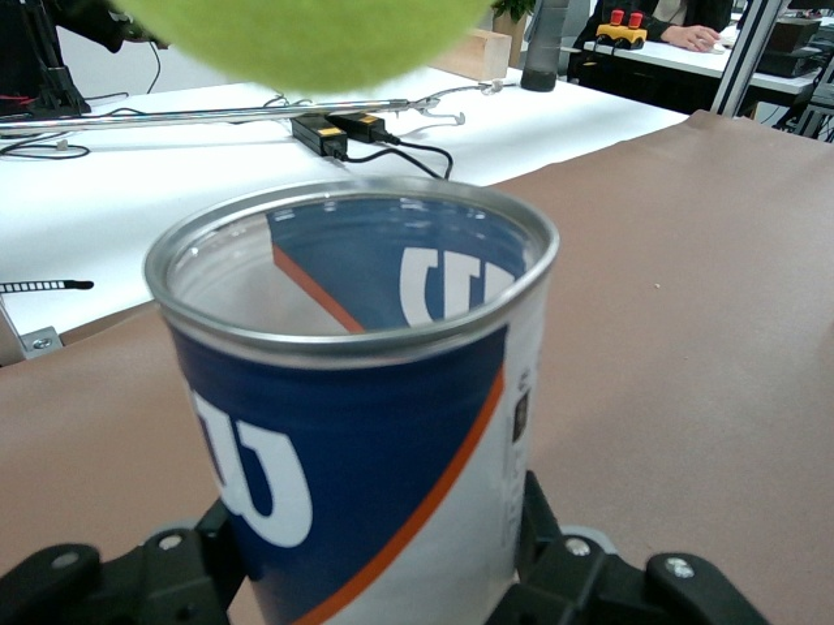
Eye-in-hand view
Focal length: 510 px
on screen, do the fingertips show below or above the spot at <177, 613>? above
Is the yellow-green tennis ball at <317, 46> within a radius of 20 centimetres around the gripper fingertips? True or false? true
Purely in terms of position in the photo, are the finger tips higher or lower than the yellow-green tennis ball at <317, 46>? lower
